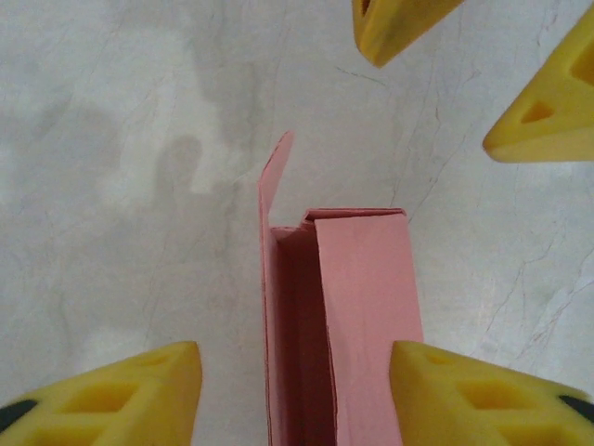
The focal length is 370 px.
Pixel (213,219) appears at a camera distance of 25.3cm.
Judging by eye, pixel (52,112) is 27.2cm from the camera.
Pixel (137,85) lies at roughly 27.9cm from the camera.
